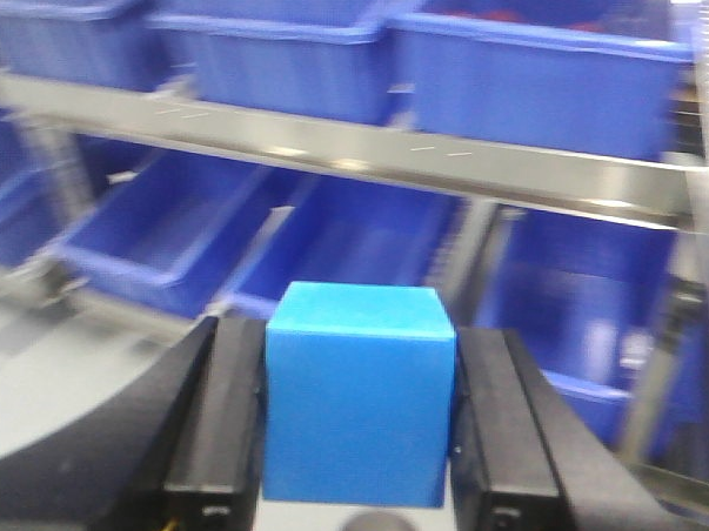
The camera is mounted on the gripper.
In three-dimensional space, how far apart are point (668, 172) and point (261, 207) in cm?
Approximately 94.5 cm
In three-dimensional space, how far apart are point (108, 375) and point (379, 17) in cm?
Approximately 112.2 cm
In three-dimensional space, how far apart are point (580, 64) and point (656, 195) in cm?
Approximately 20.3 cm
Would you say point (379, 17) sits under 40 cm away from the camera? True or false?
False
Tell me: point (668, 172) or point (187, 237), which is nearer the camera?
Point (668, 172)
Please report the distance between the lens and point (656, 195). In cm, please.
Approximately 74.7 cm
Depth of point (261, 207) from the viewer in cm?
Approximately 143.2 cm
